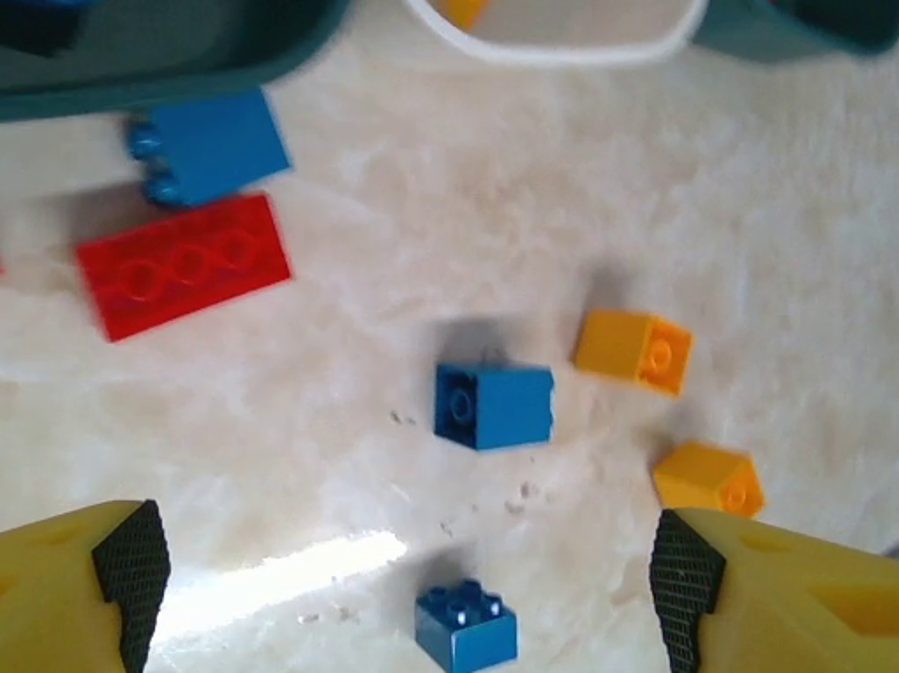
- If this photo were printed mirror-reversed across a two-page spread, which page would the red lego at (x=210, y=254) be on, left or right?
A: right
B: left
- A
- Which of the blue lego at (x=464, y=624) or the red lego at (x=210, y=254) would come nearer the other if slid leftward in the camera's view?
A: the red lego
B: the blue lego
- B
